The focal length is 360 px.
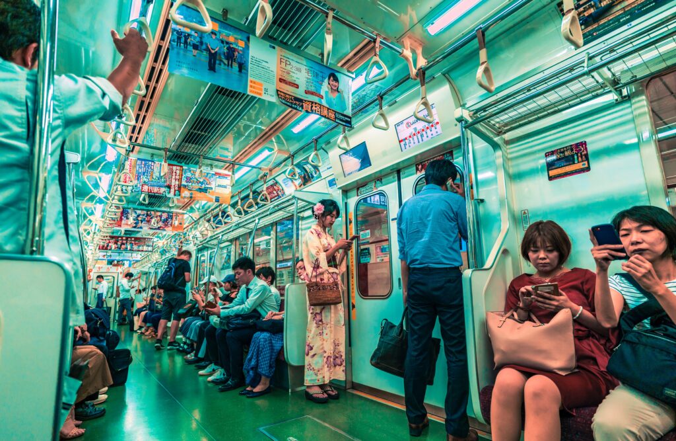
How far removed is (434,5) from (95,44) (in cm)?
334

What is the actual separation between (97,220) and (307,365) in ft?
29.2

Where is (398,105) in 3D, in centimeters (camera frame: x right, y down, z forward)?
(66, -126, 391)

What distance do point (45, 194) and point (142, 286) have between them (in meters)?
21.0

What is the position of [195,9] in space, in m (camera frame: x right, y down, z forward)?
(-1.17, -1.72, 2.91)

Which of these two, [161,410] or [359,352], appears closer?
[161,410]

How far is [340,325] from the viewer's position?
4035 mm

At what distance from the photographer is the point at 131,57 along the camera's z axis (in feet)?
4.70

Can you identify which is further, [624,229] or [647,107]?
[647,107]

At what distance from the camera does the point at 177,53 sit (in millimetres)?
2736

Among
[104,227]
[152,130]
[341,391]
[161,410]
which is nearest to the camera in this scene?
[161,410]

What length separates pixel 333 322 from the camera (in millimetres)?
3998

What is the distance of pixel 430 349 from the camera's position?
9.14 ft

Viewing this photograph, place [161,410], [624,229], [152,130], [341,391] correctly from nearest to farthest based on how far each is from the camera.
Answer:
1. [624,229]
2. [161,410]
3. [341,391]
4. [152,130]

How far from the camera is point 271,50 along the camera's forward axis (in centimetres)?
322

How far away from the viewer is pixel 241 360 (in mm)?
4402

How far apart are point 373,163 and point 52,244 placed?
3476 mm

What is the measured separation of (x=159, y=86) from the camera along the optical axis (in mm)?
4473

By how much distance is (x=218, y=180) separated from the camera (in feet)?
21.2

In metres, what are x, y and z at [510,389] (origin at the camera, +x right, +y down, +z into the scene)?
(0.90, 0.88, 1.86)

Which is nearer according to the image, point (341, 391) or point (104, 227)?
point (341, 391)

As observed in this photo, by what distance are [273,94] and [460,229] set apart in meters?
1.97

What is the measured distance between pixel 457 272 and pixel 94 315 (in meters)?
3.86
